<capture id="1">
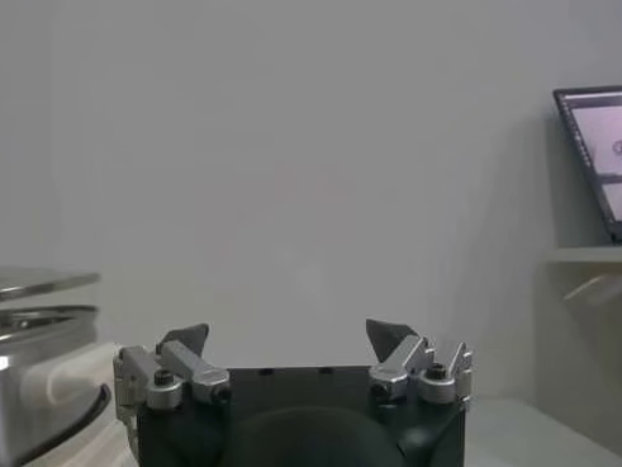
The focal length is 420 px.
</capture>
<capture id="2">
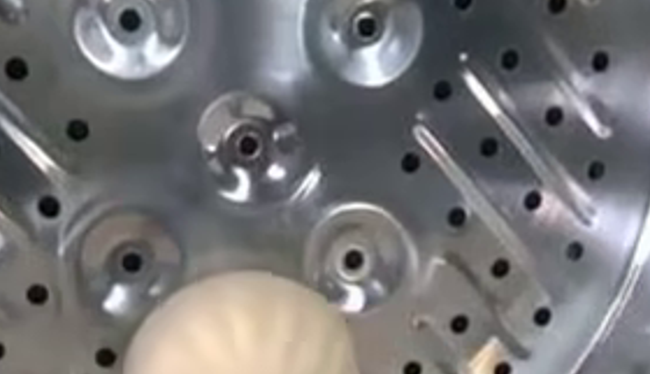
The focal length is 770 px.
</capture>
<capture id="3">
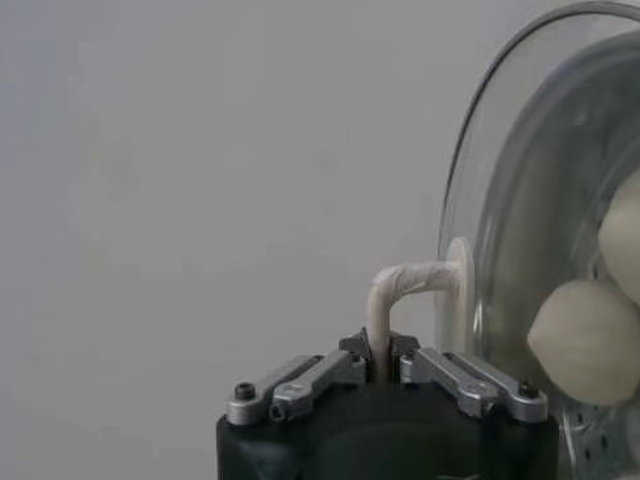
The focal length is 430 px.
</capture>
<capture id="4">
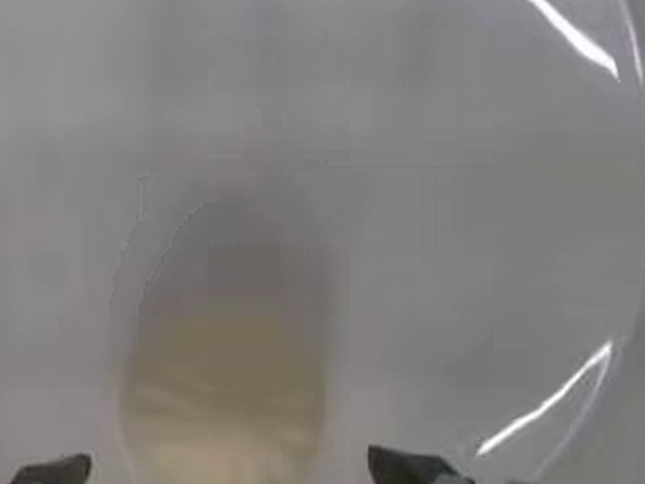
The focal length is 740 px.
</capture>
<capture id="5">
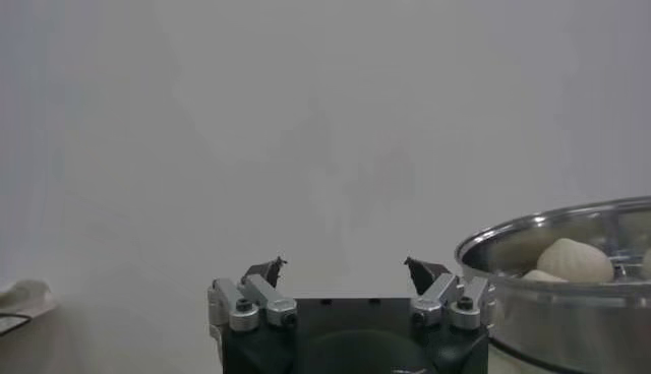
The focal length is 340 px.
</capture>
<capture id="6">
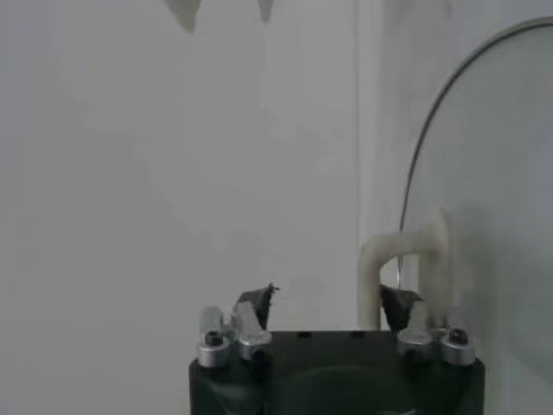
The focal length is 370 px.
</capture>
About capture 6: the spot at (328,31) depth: 0.539 m
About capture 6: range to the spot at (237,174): 0.558 m
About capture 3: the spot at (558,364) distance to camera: 0.243 m
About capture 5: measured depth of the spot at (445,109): 0.628 m
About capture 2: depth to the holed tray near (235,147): 0.237 m
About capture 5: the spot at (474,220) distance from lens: 0.637 m
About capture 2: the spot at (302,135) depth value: 0.242 m
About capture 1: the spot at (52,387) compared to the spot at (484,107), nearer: The spot at (52,387)
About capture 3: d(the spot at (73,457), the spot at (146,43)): 0.480 m
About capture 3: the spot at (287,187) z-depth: 0.489 m
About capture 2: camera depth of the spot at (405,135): 0.252 m
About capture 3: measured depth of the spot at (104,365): 0.511 m
